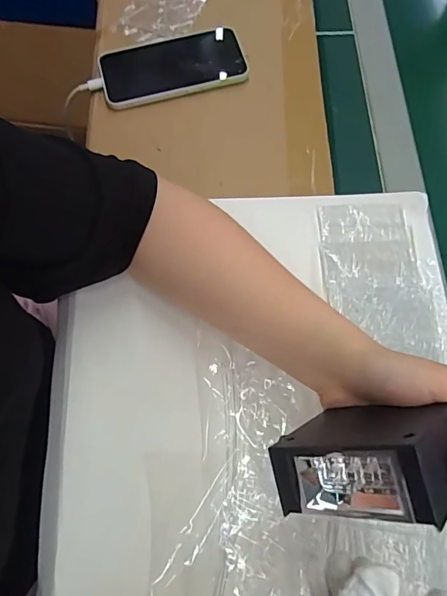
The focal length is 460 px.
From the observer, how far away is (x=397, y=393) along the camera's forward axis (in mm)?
286

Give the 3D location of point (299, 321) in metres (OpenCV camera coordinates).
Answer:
(0.053, 0.016, 0.327)

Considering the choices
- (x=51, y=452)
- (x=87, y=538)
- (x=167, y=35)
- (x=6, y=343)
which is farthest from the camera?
(x=167, y=35)

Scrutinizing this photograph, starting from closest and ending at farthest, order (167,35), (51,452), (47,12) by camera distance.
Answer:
(51,452) → (167,35) → (47,12)

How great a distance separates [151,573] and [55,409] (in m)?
0.156

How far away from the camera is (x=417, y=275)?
0.423 meters

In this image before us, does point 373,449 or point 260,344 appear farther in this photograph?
point 260,344

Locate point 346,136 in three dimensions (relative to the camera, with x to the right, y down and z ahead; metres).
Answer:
(0.173, -0.229, 0.657)

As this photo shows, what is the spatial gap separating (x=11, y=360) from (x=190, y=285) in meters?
0.145

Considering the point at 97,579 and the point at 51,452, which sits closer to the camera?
the point at 97,579

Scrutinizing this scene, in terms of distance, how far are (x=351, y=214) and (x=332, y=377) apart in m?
0.200

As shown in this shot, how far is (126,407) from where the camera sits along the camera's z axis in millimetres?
393

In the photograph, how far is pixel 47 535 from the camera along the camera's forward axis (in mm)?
368

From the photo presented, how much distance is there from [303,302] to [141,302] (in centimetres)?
16.0

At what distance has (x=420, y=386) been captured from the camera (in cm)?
28.0

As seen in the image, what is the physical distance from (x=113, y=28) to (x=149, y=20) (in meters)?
0.047

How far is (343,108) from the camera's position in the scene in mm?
628

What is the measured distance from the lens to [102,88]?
20.41 inches

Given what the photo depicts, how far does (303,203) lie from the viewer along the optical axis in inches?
18.33

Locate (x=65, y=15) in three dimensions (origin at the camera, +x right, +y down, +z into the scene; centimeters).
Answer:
(-33.3, -59.6, 94.3)

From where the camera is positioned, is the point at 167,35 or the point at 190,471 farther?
the point at 167,35

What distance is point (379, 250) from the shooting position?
0.441 meters

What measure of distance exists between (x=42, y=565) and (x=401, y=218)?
44.1cm
